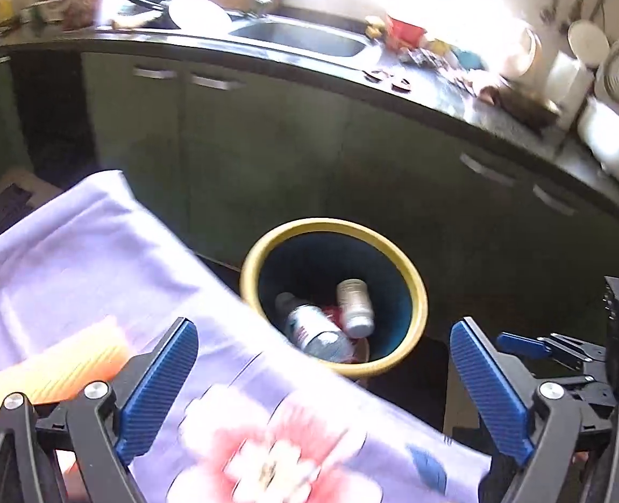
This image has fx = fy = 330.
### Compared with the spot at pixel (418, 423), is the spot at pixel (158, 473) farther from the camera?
Nope.

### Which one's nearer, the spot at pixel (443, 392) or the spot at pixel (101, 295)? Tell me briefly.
Pretty sure it's the spot at pixel (101, 295).

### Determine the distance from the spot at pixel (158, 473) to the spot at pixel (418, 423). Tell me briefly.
235 mm or so.

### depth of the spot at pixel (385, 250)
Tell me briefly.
I'd estimate 458 mm.

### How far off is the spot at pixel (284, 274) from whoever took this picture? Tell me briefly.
Approximately 474 mm.

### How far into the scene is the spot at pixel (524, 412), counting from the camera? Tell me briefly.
Depth: 63 mm.

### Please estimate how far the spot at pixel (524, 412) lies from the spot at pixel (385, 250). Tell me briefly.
Around 401 mm.

